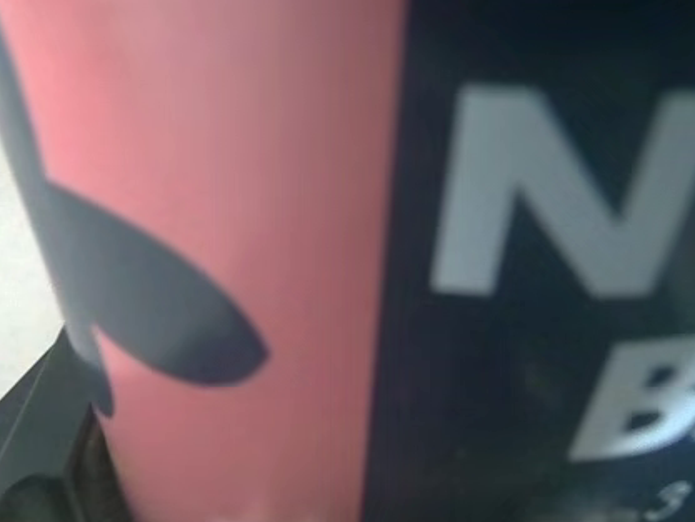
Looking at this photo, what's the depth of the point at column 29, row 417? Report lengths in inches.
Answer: 2.4
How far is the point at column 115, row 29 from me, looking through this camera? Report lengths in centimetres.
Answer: 4.3
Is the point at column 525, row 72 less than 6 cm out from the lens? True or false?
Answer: true
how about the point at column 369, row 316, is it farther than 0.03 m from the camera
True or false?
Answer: true
